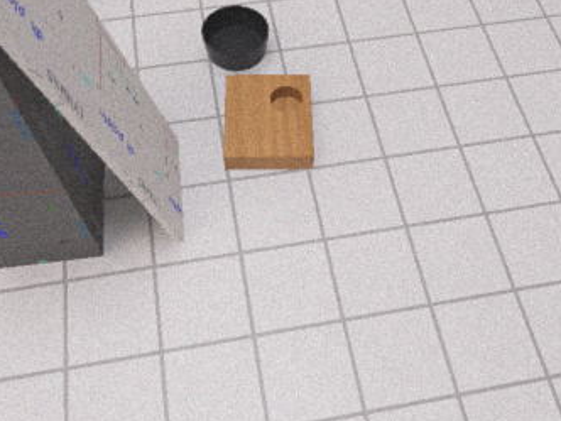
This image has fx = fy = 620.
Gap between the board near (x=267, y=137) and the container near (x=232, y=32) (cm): 1.3
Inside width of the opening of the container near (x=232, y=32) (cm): 4.1
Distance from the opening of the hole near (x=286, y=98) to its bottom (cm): 1.1
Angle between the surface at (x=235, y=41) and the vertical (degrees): 90
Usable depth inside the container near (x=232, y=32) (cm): 1.5
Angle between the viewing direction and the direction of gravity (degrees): 28
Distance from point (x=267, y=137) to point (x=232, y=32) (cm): 9.8
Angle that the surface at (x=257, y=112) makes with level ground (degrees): 0
